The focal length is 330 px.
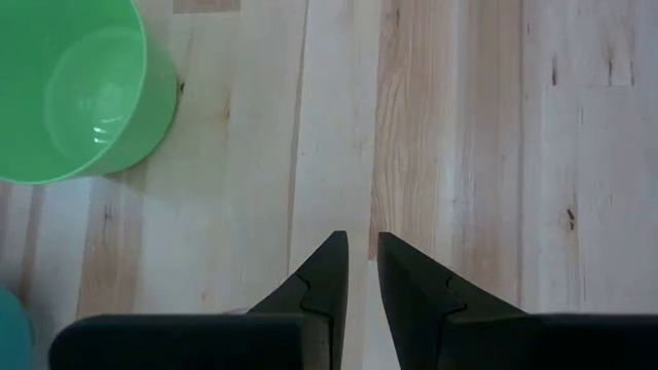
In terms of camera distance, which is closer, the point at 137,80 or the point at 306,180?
the point at 306,180

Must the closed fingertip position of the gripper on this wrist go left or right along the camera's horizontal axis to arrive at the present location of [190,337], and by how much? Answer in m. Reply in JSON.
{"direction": "left", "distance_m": 0.026}

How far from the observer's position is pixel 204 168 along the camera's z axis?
0.652ft

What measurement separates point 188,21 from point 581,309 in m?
0.27

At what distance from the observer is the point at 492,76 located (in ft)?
0.59

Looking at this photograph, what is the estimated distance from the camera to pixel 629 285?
160mm

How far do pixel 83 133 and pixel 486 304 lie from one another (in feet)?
0.80

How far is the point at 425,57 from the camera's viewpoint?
0.19 meters

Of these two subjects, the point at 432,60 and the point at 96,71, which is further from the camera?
the point at 96,71

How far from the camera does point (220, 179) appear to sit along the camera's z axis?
0.645ft

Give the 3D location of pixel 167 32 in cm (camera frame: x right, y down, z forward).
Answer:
(-10.4, -9.9, 21.1)

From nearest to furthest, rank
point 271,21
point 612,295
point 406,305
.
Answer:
point 406,305
point 612,295
point 271,21

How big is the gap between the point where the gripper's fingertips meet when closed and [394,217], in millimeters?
75

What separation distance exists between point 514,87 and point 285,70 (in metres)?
0.13

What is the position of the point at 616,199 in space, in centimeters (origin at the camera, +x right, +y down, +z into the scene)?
(14.3, 0.6, 16.5)

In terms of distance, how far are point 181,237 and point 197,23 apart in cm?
13.4

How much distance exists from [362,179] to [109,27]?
0.19m

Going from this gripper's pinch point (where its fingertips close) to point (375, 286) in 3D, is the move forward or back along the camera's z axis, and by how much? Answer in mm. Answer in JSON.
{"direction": "forward", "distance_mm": 69}

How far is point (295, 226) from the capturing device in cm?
18.7

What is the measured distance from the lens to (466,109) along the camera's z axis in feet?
0.59

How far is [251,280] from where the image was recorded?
0.617 ft

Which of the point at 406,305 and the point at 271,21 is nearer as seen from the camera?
the point at 406,305

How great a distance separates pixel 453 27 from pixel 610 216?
0.13 meters

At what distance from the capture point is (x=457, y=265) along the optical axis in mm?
173

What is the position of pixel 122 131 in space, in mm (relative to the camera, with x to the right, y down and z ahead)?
(-99, -27, 157)

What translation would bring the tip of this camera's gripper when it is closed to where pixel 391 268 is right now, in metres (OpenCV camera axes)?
(0.005, 0.003, -0.022)

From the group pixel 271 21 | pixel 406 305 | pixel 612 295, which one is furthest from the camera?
pixel 271 21
